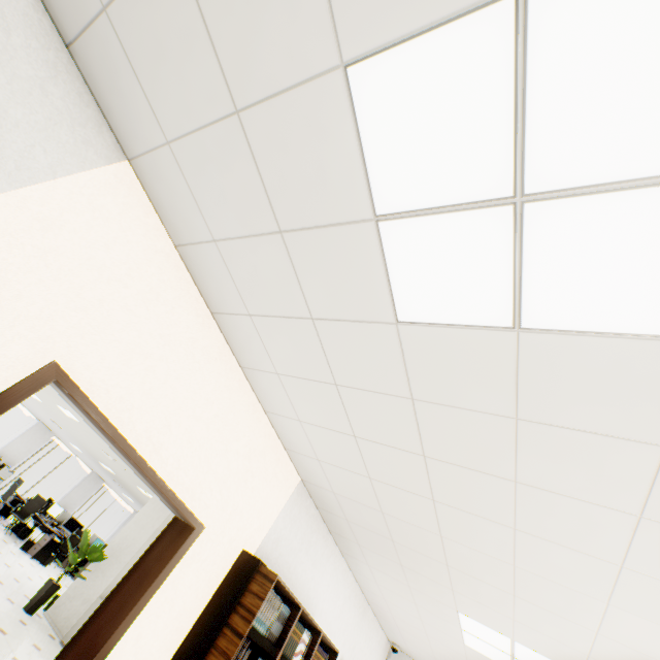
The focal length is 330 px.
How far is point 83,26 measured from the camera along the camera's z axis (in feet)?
4.80

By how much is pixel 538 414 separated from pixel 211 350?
201 centimetres

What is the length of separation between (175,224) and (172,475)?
63.5 inches

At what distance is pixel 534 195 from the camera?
3.30 ft

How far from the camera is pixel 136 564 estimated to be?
2.22 m

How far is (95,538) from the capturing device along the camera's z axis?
539 inches

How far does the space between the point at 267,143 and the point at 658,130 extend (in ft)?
4.00

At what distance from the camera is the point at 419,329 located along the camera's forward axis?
1518 millimetres

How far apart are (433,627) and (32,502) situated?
13.9 m

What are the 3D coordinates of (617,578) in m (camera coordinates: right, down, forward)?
(1.60, 1.38, 1.84)

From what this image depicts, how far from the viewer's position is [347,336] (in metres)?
1.79

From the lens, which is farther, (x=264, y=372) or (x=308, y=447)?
(x=308, y=447)

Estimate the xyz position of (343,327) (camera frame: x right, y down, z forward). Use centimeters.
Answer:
(7, -1, 176)

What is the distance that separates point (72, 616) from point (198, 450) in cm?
811

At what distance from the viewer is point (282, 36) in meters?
1.09

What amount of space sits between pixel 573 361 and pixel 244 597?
107 inches

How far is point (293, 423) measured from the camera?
271cm

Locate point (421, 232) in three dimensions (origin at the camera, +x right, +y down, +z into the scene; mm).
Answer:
(345, -368, 1247)

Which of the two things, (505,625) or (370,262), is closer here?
(370,262)

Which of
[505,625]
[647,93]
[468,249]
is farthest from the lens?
[505,625]

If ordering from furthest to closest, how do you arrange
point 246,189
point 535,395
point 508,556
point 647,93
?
point 508,556 > point 246,189 > point 535,395 > point 647,93

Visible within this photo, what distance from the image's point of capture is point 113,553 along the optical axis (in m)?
7.80

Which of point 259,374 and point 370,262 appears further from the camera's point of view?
point 259,374
